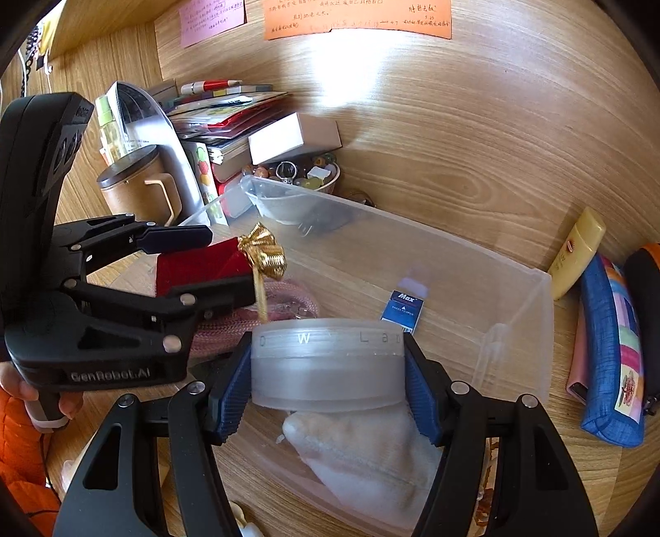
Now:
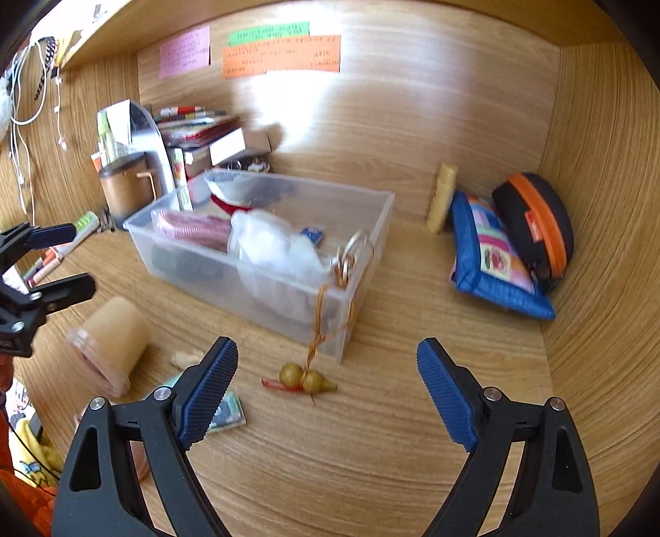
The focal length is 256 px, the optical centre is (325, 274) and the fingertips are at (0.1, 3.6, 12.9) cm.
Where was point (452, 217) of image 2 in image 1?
[583, 288]
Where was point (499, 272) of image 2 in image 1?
[626, 406]
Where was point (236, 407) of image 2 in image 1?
out of view
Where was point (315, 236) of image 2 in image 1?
[412, 309]
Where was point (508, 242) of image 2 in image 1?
[639, 352]
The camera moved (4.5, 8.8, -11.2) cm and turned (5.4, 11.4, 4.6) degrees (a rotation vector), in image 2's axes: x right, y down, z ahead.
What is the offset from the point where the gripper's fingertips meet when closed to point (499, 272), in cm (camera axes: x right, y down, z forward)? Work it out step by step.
Same point in image 1: (626, 406)
Lens distortion: too large to triangulate
Estimated depth ≈ 20.2 cm
Right of the camera ≈ 16.5 cm
Down from the camera ≈ -0.2 cm
From the fingertips = (right, down, depth) - fingertips = (16.5, -0.2, 20.2) - (0.1, 3.6, 12.9) = (16.4, -3.8, 7.3) cm
Between the fingers? no
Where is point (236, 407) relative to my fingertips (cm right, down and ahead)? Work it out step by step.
Same point in image 1: out of view, so can't triangulate
Estimated depth ≈ 14.9 cm
Right of the camera ≈ -6.0 cm
Down from the camera ≈ 9.0 cm
From the fingertips = (right, down, depth) - fingertips = (-6.0, 9.0, 14.9) - (0.1, 3.6, 12.9) = (-6.1, 5.4, 2.0) cm
Between the fingers? no
